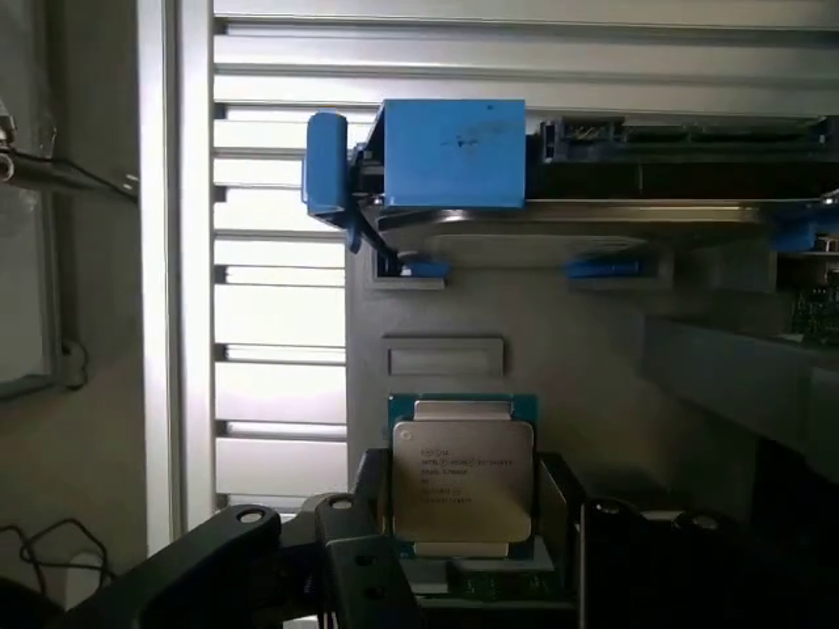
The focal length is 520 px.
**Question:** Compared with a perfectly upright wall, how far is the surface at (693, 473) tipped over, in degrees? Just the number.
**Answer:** 90

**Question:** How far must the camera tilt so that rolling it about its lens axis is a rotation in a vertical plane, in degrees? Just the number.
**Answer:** 85

